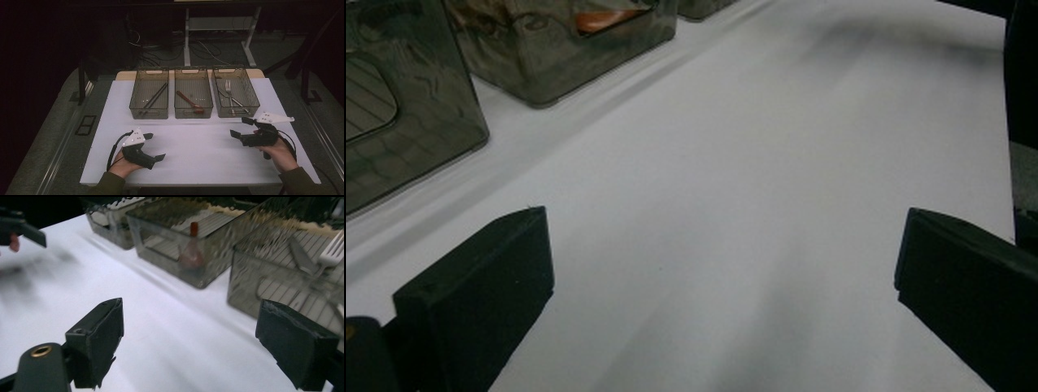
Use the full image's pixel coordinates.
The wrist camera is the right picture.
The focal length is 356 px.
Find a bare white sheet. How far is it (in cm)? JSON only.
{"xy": [738, 204], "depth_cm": 18.1}
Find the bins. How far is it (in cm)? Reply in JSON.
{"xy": [566, 41], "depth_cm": 20.4}
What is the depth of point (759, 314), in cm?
14.3
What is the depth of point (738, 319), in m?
0.140
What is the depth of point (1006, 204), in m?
0.202
